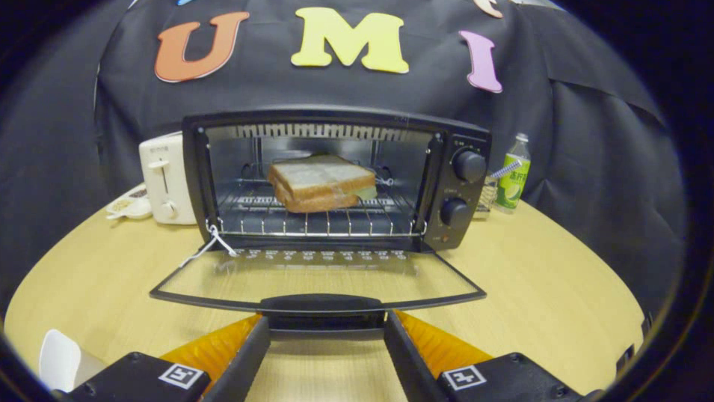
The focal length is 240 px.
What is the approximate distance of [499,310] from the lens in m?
0.21

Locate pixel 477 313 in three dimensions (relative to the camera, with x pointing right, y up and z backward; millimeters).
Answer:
(133, -130, -213)

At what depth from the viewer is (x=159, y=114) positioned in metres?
0.52

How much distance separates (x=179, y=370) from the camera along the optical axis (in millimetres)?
49

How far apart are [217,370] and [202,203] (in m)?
0.22

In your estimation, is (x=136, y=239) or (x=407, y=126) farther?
(x=136, y=239)

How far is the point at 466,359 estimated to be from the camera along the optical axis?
78 mm

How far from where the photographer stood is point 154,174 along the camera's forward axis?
0.920ft

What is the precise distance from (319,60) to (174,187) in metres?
0.55

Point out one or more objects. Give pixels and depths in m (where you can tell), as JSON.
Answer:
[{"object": "white pop-up toaster", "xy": [166, 178], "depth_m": 0.289}, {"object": "wire rack", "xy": [317, 220]}, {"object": "toaster oven", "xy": [336, 174]}, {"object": "green bottle", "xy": [515, 178], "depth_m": 0.457}, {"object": "glass door", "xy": [317, 275]}, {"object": "wooden table", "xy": [541, 287]}]

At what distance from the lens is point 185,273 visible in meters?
0.23

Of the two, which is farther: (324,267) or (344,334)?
(324,267)

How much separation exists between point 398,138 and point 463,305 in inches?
8.57

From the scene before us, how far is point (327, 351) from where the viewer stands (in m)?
0.16

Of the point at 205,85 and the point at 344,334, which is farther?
the point at 205,85

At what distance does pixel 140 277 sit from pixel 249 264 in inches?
6.11

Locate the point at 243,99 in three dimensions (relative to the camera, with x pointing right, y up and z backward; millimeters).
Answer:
(-301, 336, -576)

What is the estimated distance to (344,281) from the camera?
252 millimetres
